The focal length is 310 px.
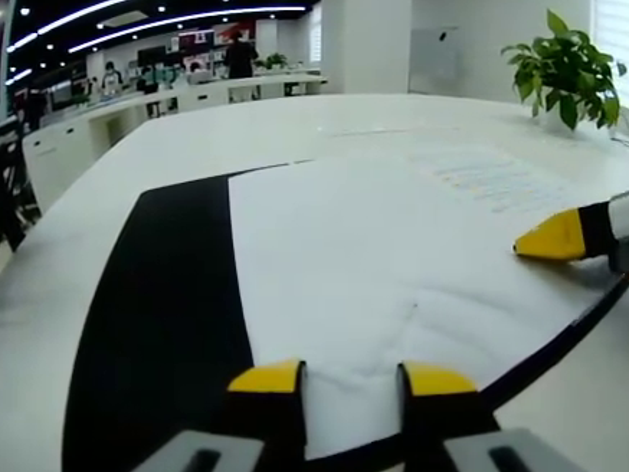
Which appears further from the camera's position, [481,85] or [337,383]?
[481,85]

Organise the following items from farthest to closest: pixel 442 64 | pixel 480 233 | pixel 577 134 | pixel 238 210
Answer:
pixel 442 64 → pixel 577 134 → pixel 238 210 → pixel 480 233

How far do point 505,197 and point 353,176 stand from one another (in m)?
0.150

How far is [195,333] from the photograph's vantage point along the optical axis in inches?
5.71

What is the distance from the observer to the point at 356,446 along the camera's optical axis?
0.091 metres

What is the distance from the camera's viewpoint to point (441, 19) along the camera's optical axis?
2647 millimetres

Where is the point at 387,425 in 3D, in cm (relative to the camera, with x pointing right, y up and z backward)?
(2.6, -7.3, -9.7)

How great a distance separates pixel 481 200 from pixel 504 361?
165mm

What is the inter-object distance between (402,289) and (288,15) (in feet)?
24.524

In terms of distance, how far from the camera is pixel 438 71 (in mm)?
2826

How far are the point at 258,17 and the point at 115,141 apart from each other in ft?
17.190

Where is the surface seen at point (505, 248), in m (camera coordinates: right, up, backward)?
(0.128, -0.009, -0.175)

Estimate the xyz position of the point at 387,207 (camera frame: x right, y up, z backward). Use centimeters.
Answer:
(5.8, 2.2, -23.5)

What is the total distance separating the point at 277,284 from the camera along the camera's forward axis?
6.81 inches

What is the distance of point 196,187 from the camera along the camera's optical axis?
0.308 meters

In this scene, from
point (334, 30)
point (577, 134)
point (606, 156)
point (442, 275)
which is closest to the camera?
point (442, 275)

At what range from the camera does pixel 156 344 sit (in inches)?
5.40

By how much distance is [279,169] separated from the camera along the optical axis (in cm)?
32.8

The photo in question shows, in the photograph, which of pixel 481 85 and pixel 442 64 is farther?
pixel 442 64

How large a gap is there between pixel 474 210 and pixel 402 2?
3.078 metres

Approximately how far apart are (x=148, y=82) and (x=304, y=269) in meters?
5.803

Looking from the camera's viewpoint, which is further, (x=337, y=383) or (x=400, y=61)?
(x=400, y=61)

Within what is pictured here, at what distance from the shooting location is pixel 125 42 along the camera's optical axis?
4814 mm
